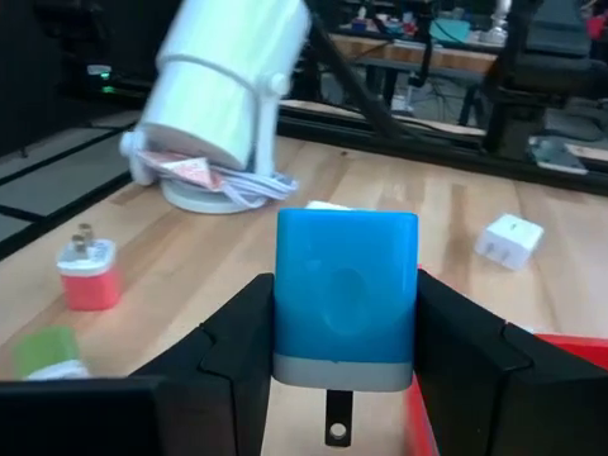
Is the spot at pixel x=205, y=373 nearer to the camera than the spot at pixel x=294, y=236, or the other way round?
Answer:
spot at pixel x=205, y=373
What's the spatial distance between the spot at pixel x=606, y=36 and the teal charger block near x=346, y=294? I need it in cm. A rough figure will do. Leave out the unit.
Answer:
410
Estimate the distance from the camera to the spot at pixel x=343, y=190. I need it in cm. A rough figure will do. Leave out the unit.
Answer:
42
Check if the teal charger block near x=346, y=294 is closer to camera than the spot at pixel x=528, y=166.
Answer:
Yes
How far does the spot at pixel x=364, y=86 sit from the spot at pixel x=528, y=166? I need it in cm. A rough figure will do. Leave out the unit.
Answer:
21
what is distance of the spot at pixel x=606, y=36 to the camera
I need it in cm. A rough figure will do. Leave out the unit.
Answer:
312
Give me the range from the camera to the spot at pixel x=224, y=104. I need it in cm. A rough figure will do. Leave out the unit.
Answer:
32
Determine whether the spot at pixel x=364, y=86 is positioned at a distance of less than 74 cm from the camera.
Answer:
Yes
